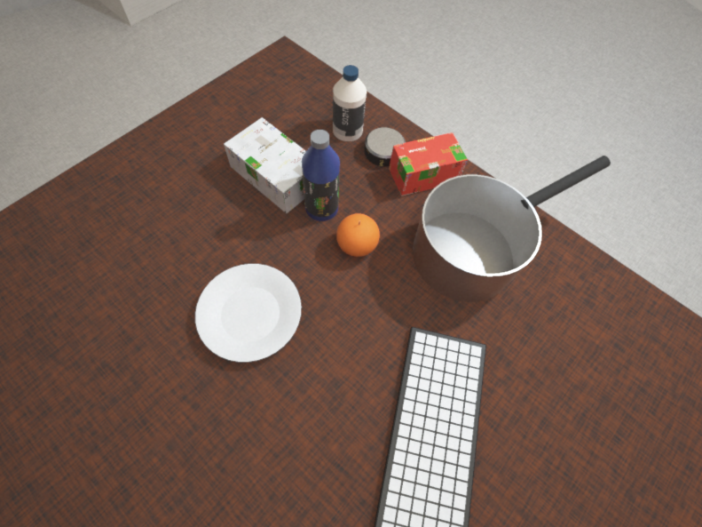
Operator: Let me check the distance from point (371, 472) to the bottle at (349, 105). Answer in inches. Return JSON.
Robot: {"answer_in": 25.9}
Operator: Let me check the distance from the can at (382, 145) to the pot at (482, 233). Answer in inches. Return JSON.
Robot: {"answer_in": 10.7}
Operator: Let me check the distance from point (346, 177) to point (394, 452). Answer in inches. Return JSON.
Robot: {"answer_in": 20.9}
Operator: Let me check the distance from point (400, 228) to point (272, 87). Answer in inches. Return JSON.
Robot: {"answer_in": 18.5}
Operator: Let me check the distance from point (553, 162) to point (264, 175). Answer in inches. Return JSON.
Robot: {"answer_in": 59.9}
